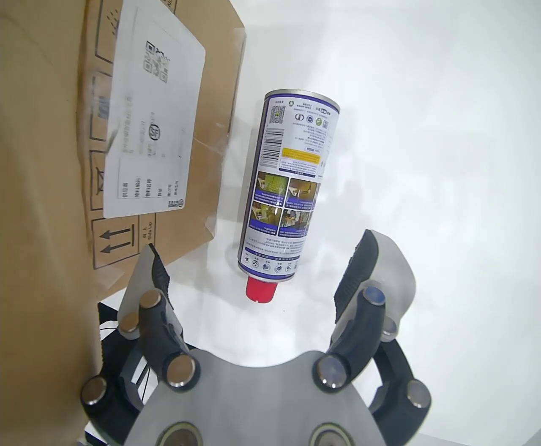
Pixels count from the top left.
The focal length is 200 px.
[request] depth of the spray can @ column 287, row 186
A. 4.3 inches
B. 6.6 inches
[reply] B.
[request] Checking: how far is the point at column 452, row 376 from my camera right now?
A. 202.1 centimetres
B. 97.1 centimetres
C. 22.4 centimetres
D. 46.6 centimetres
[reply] C.
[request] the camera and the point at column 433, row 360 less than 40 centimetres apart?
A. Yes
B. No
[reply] A.
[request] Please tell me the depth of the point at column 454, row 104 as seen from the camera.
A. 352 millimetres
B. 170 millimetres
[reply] B.
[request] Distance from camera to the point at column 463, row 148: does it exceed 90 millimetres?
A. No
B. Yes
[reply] B.
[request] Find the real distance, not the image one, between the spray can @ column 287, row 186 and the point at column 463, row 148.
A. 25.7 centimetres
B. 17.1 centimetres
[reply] B.
